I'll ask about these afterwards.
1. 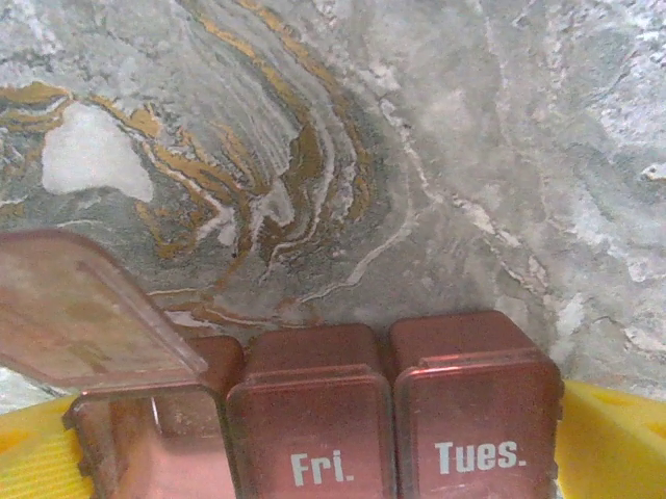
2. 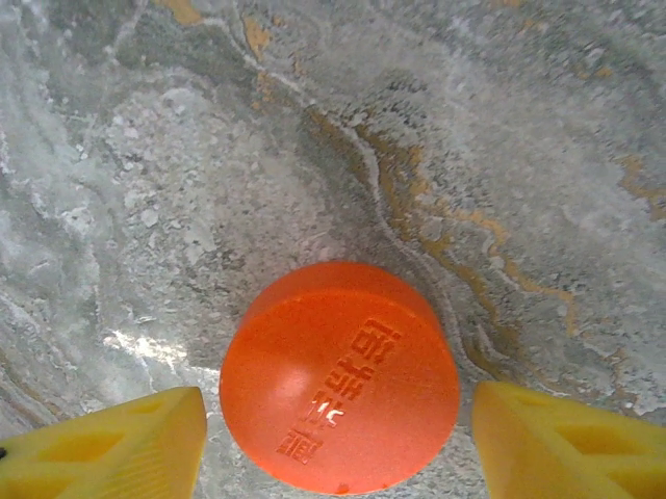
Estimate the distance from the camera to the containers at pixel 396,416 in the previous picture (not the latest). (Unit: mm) ~74 millimeters
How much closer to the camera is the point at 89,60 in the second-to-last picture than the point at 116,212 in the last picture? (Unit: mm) 21 millimeters
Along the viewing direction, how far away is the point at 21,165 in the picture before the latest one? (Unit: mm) ~78 millimeters
